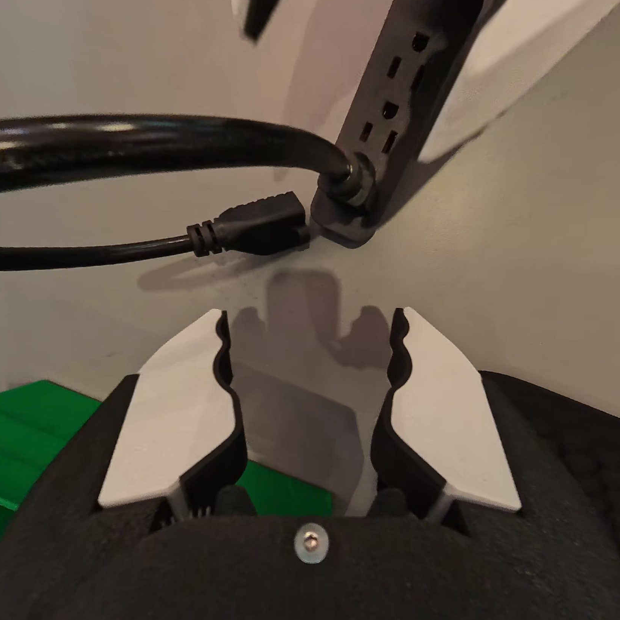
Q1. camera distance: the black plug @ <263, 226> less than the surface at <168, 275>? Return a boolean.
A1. True

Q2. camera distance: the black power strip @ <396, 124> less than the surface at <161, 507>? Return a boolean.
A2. False

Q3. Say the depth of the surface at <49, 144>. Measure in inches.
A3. Roughly 1.8 in from the viewpoint.

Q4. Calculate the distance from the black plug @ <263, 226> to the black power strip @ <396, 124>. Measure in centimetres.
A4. Just about 8.3 cm.

